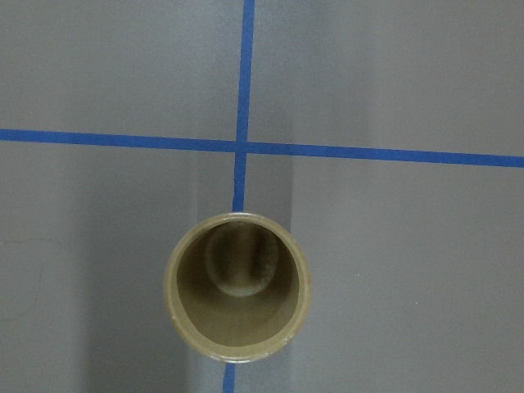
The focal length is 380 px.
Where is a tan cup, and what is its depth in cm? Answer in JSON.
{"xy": [237, 280], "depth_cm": 32.8}
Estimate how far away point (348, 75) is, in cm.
34.1
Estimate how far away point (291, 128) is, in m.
0.339
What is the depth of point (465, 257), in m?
0.344
